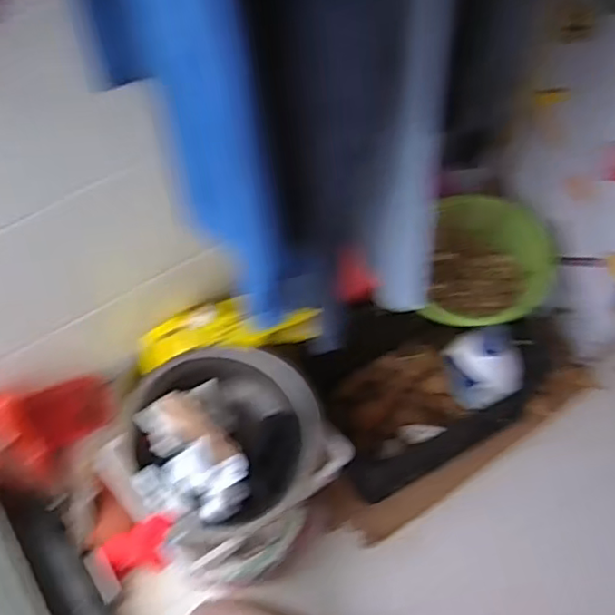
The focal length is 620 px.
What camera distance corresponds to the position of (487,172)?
135.1 centimetres

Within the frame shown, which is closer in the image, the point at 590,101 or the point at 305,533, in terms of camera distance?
the point at 590,101

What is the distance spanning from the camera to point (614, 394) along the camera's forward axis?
1.351m

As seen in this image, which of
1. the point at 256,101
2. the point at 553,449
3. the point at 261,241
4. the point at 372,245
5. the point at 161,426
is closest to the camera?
the point at 256,101

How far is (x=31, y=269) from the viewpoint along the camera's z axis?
4.275 feet

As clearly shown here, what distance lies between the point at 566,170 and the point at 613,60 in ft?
0.729

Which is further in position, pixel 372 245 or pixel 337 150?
pixel 372 245

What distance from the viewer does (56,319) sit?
134.9 cm

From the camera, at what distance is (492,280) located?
1323 millimetres

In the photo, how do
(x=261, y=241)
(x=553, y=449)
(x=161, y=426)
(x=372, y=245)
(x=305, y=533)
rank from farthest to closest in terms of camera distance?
(x=553, y=449), (x=305, y=533), (x=161, y=426), (x=372, y=245), (x=261, y=241)

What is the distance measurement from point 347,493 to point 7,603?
708 mm

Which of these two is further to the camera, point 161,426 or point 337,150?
point 161,426

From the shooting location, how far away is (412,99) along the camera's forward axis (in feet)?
2.462

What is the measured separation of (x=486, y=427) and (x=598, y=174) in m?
0.535

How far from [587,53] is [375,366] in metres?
0.735

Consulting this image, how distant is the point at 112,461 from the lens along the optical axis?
1.028 meters

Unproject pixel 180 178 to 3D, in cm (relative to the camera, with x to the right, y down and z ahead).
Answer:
(-16.7, -16.1, 88.1)

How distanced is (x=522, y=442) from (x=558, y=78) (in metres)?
0.780

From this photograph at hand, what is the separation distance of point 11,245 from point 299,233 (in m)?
0.747

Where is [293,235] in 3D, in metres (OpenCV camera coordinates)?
(-0.015, -0.078, 0.775)

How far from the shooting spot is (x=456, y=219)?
132.9 centimetres

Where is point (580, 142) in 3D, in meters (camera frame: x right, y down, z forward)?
(0.478, -0.273, 1.135)

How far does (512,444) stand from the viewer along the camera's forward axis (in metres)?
1.452
